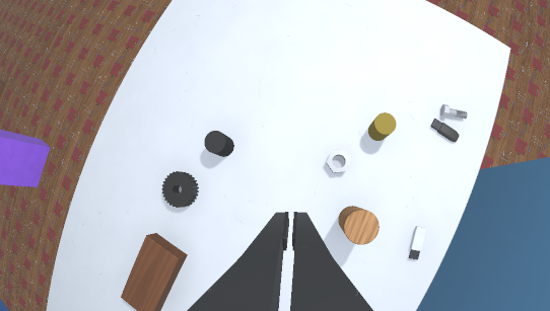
lens-to-gear at (174, 189) distance: 37 cm
the plug at (444, 130) depth estimate: 34 cm
farthest of the USB stick at (417, 242) and the spot at pixel (17, 221): The spot at pixel (17, 221)
lens-to-nut at (343, 156) distance: 35 cm
depth margin the block at (152, 276) over the cylinder at (358, 225): 8 cm
the spot at pixel (193, 225) distance from viewpoint: 38 cm
the spot at pixel (453, 31) depth (from camera): 36 cm
which farther the spot at pixel (304, 44) vs the spot at pixel (86, 153): The spot at pixel (86, 153)
